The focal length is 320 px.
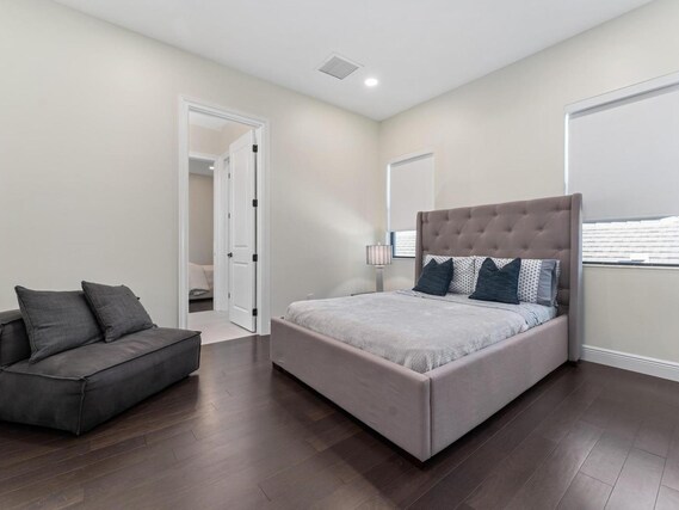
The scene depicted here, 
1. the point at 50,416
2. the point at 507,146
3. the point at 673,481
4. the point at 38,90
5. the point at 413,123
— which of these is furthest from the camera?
the point at 413,123

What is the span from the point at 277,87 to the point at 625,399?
14.6ft

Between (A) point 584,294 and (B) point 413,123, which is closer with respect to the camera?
(A) point 584,294

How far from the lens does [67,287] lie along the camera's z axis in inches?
107

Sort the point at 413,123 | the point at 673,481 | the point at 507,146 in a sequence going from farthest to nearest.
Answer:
1. the point at 413,123
2. the point at 507,146
3. the point at 673,481

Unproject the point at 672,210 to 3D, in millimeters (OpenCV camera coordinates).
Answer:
(2547, -338, 2324)

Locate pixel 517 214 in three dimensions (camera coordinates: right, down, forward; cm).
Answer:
(179, -41, 313)

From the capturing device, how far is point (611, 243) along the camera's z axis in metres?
2.69

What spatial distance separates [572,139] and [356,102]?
261 centimetres

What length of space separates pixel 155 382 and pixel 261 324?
5.55 ft

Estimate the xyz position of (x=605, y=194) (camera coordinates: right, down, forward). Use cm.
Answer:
(231, -53, 266)

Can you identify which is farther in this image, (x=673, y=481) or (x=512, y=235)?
(x=512, y=235)

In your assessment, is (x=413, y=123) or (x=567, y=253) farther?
(x=413, y=123)

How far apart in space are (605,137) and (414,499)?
3.15m

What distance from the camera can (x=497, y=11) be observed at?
2574 mm

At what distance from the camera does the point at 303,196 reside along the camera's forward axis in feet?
13.7

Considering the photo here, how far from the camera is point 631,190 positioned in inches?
99.0

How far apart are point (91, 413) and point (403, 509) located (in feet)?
5.58

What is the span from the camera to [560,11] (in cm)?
253

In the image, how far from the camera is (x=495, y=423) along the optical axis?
184 centimetres

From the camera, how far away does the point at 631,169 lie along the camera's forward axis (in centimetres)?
251

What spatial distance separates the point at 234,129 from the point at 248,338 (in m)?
3.27

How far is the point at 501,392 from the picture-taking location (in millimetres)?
1879
